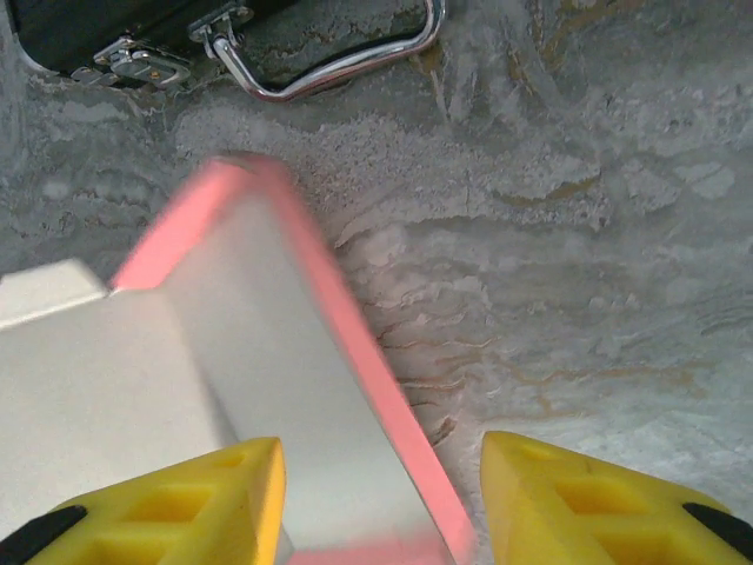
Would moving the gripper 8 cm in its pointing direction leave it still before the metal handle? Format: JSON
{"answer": true}
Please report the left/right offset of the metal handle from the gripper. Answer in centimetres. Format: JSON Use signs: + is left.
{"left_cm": 0.8}
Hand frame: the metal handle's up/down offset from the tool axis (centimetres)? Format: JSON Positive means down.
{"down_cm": -7.5}
